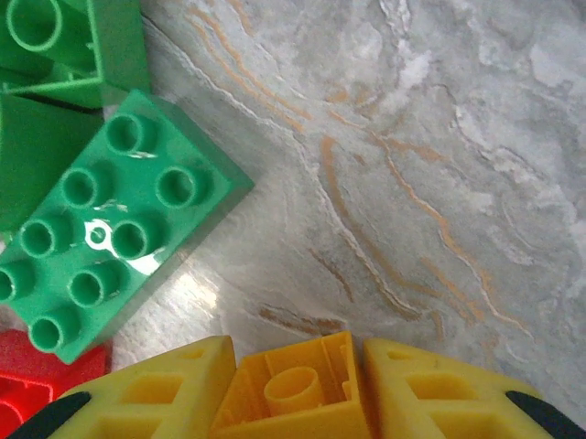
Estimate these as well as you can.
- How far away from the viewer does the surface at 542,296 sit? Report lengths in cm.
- Around 8.9 centimetres.
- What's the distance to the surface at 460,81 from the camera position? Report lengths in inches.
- Around 3.4 inches.
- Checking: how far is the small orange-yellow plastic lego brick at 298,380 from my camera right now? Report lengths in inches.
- Around 3.2 inches.
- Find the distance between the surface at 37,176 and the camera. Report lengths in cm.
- Around 8.0 centimetres.
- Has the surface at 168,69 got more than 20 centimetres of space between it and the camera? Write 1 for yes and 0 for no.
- 0
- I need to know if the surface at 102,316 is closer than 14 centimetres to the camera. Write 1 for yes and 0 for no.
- 1
